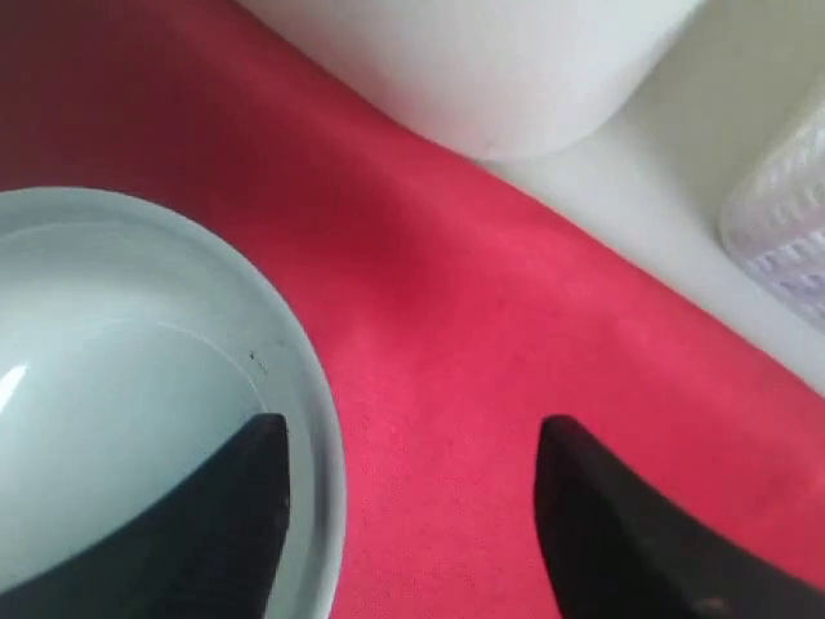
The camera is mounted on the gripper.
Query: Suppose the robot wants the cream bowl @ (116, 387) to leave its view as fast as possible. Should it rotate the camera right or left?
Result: right
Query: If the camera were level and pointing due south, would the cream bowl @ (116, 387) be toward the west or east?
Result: east
